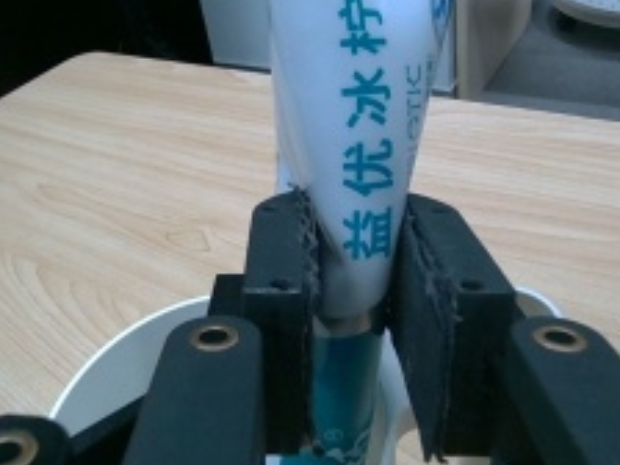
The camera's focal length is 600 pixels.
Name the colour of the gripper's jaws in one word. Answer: Black
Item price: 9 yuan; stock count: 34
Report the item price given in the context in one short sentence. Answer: The item price is 9 yuan.
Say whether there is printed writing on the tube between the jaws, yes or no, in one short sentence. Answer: Yes, the tube has writing printed on it.
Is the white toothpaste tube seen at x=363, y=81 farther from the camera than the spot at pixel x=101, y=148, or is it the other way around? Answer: spot at pixel x=101, y=148
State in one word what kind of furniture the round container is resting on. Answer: Table
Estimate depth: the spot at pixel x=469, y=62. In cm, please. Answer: 141.5
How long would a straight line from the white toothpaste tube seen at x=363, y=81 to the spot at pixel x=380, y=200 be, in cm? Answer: 1.8
